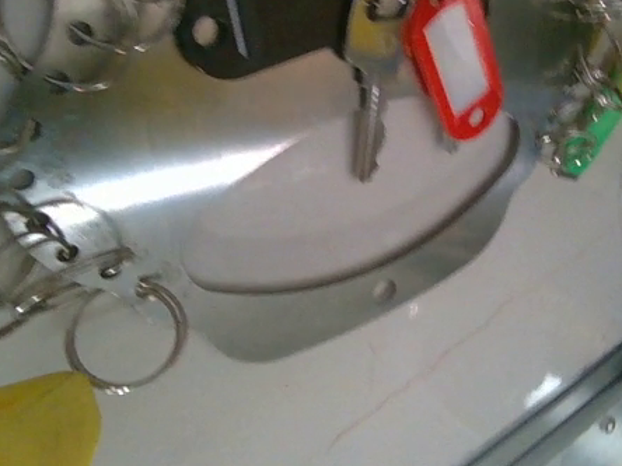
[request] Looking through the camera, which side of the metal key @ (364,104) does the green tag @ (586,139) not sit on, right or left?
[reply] Left
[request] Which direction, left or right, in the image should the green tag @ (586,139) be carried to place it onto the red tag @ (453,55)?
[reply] Left
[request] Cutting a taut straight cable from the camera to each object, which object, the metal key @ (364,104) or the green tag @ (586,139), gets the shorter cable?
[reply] The metal key
